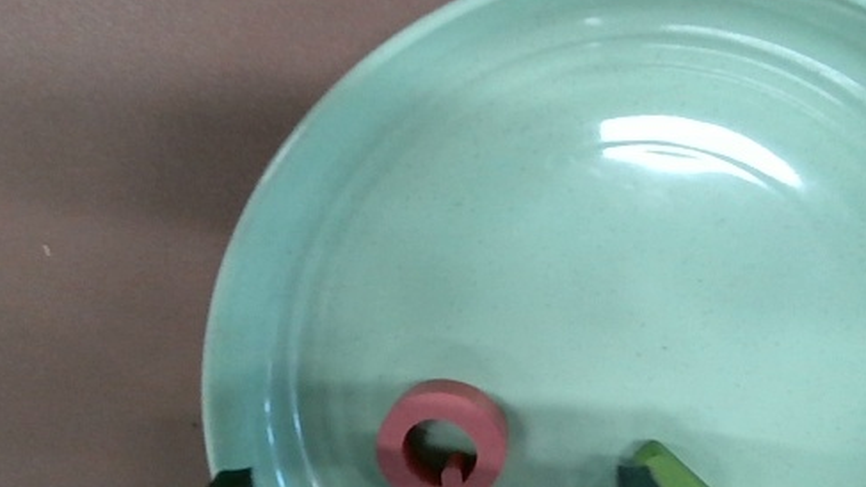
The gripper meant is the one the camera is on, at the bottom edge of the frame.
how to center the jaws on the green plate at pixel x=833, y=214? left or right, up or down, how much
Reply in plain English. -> Pointing the fingers straight at the green plate at pixel x=833, y=214 calls for a shift of 3.7 inches right and 2.5 inches up.
